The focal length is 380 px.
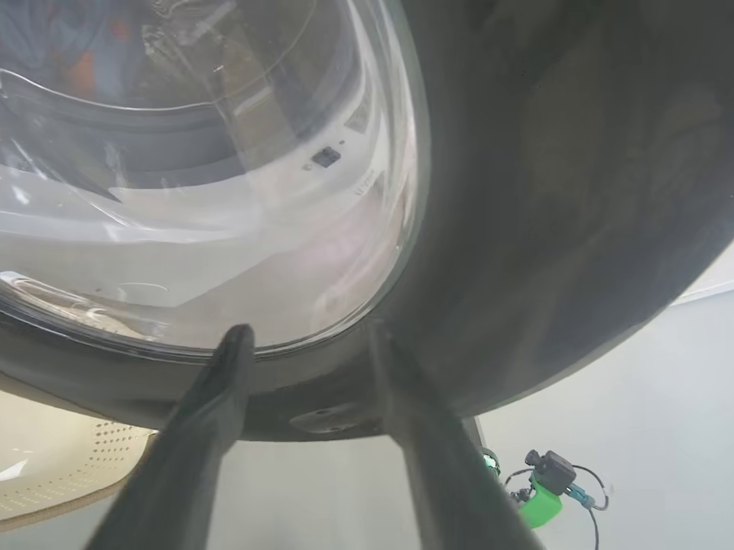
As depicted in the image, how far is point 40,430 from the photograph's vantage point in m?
0.436

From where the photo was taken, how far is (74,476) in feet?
1.439

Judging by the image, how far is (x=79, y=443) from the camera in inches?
18.24

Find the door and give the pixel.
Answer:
[560,191]

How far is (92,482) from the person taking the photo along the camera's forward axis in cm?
43.0

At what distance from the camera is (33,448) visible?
422 millimetres
